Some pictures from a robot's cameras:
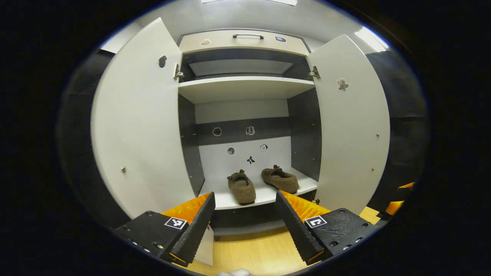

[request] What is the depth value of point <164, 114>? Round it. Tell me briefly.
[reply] The depth is 0.22 meters.
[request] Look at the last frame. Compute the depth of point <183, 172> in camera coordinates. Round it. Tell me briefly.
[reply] Looks like 0.28 meters.
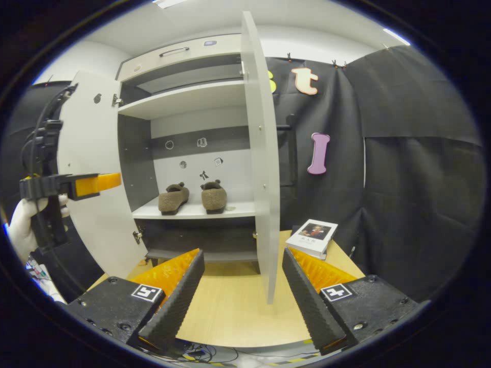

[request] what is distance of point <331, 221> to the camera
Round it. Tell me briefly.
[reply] It's 1.05 meters away.
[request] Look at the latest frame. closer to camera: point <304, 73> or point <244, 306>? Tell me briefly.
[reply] Should be point <244, 306>.
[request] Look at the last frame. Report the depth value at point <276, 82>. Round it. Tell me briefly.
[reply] Close to 0.89 meters.
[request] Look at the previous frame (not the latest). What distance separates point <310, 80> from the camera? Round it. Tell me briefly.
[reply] The camera is 0.37 meters from point <310, 80>.
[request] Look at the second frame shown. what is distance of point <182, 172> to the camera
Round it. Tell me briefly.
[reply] 0.75 meters.
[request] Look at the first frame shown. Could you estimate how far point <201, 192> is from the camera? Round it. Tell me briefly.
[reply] The camera is 0.44 meters from point <201, 192>.
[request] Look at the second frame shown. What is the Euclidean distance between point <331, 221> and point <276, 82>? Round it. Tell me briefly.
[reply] I get 1.16 meters.
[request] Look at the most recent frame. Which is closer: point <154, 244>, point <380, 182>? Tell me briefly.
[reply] Point <154, 244>, it seems.
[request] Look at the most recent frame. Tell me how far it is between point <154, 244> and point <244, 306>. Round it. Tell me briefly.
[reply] 0.47 meters
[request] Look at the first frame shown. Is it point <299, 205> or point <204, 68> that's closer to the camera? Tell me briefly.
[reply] Point <299, 205>, I think.
